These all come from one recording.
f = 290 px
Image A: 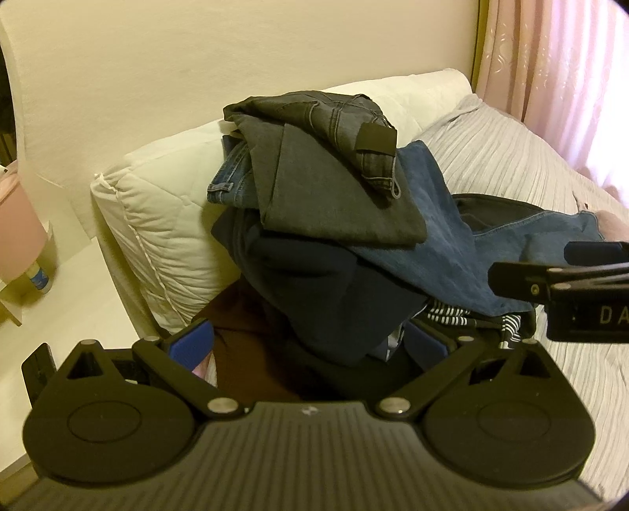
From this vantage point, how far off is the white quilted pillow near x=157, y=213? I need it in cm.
41.8
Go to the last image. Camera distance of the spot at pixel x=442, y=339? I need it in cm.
9.8
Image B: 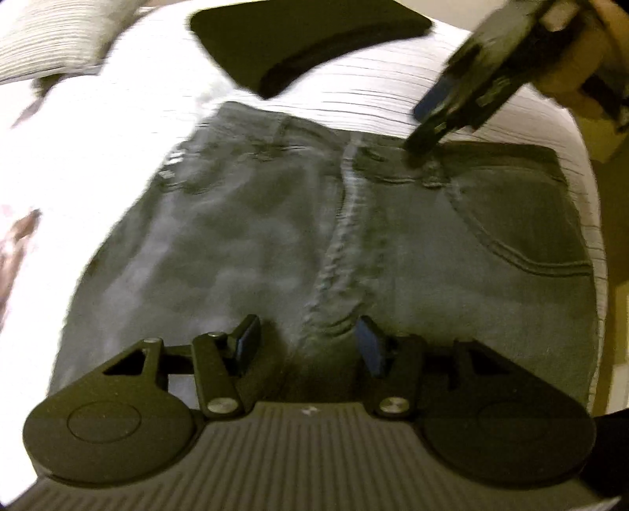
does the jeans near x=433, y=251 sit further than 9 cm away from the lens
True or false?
True.
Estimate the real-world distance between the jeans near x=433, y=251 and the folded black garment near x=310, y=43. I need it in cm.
28.5
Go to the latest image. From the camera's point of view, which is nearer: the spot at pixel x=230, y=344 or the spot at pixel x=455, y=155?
spot at pixel x=230, y=344
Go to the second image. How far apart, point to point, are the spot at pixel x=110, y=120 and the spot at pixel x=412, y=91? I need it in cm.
38.0
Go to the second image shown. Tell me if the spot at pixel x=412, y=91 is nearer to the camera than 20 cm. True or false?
False.
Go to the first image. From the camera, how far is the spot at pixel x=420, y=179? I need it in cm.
40.6
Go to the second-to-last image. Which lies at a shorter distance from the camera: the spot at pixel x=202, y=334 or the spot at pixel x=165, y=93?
spot at pixel x=202, y=334
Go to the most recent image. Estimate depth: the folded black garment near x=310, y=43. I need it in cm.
28.3
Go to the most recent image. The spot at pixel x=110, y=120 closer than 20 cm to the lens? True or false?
False.
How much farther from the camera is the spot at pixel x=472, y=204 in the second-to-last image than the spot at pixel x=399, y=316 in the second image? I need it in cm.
40.2
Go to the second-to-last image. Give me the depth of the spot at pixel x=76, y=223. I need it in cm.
43.5
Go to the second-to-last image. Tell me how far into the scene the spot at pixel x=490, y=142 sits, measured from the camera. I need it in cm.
71.3
